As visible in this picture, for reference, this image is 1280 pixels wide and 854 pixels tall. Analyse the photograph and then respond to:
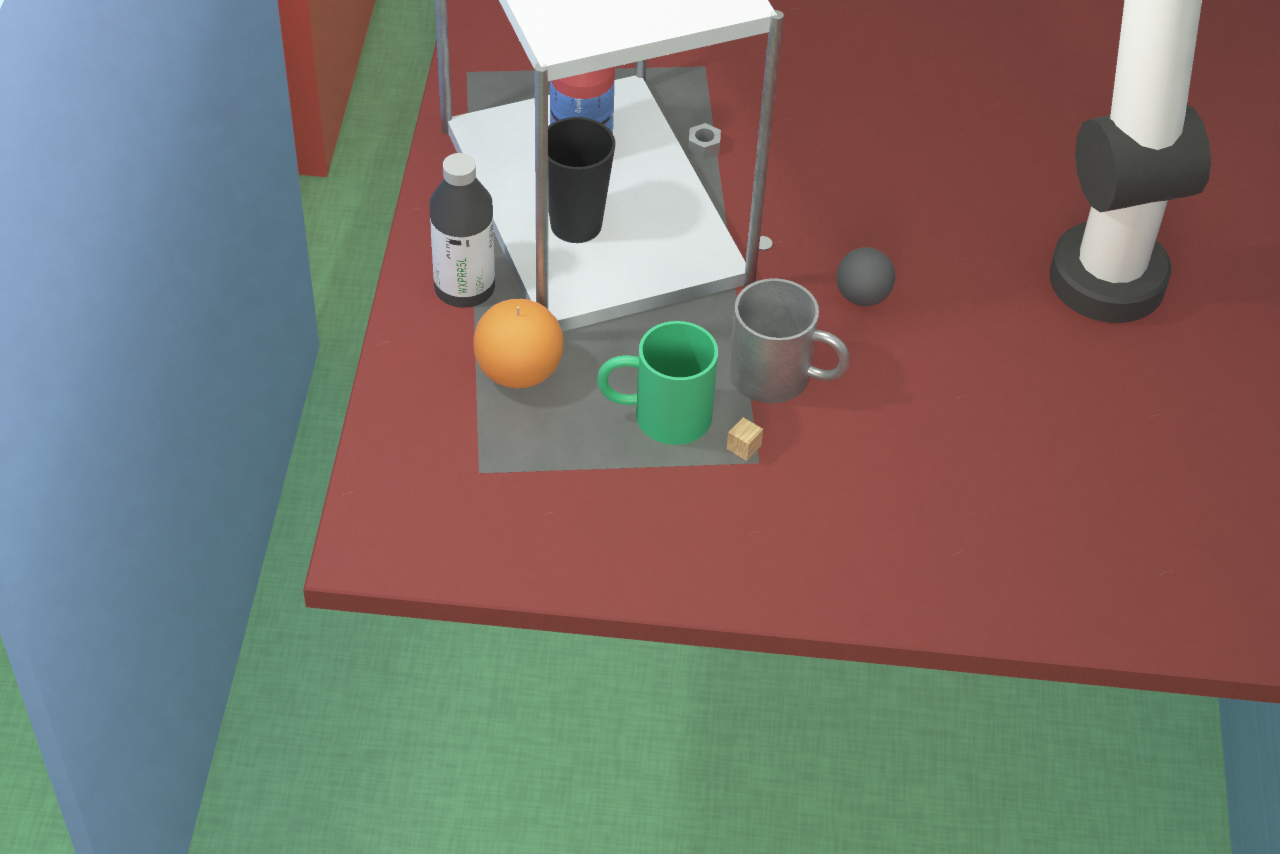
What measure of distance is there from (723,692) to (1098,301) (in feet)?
3.199

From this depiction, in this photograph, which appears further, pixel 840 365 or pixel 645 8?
pixel 840 365

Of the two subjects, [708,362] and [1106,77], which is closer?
[708,362]

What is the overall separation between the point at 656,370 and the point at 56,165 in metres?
0.568

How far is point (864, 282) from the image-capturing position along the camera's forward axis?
206.6cm

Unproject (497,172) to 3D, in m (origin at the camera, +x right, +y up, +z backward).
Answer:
(-0.143, 0.256, -2.185)

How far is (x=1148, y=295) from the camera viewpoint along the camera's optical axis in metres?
2.082

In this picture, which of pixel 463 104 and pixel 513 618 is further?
pixel 463 104

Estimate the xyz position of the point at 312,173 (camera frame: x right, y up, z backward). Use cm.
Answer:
(-52.2, 40.4, -346.0)

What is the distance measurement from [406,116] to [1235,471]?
1.912m

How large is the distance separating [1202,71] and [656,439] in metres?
0.797

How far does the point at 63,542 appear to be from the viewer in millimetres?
2052

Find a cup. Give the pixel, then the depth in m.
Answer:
[578,177], 2.044 m

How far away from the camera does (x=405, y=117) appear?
3.564m

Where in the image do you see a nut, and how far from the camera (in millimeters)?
(701,136), 2245 millimeters

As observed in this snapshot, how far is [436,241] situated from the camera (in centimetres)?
203.5

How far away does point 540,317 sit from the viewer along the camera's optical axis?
198.4 cm

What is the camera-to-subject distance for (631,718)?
2.838 m

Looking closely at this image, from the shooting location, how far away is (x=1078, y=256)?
2.111 meters
